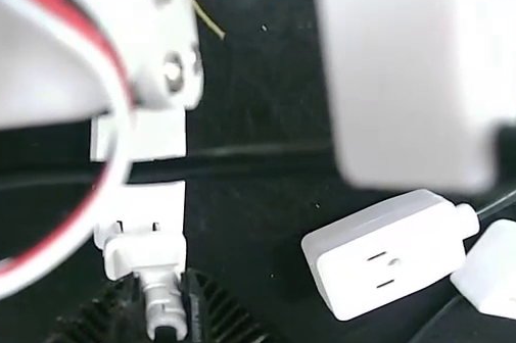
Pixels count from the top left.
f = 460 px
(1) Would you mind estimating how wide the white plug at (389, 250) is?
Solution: 1.3 in
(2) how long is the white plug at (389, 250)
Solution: 2.2 in
